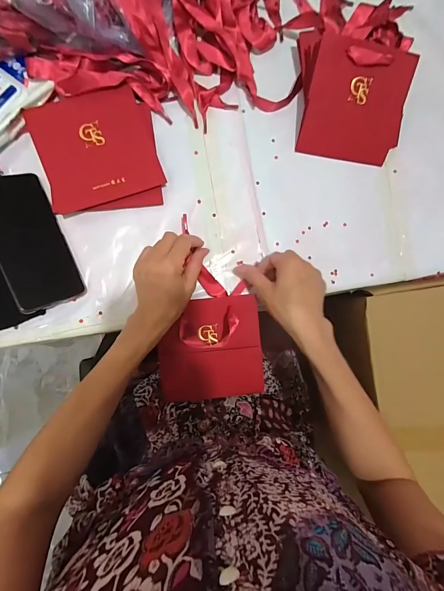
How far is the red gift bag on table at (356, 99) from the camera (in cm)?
43.9
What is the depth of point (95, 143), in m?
0.400
